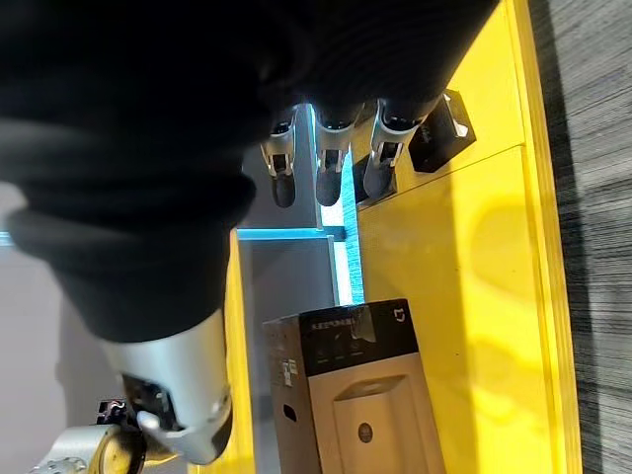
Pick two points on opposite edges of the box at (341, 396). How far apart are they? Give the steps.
Real span ≈ 31.5 cm
Edges: (273, 405), (426, 385)
Span in the image = √((426 − 273)² + (405 − 385)²) = 154 px
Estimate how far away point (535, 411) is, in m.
0.422
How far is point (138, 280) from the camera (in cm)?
6.6
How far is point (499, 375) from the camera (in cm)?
46.3
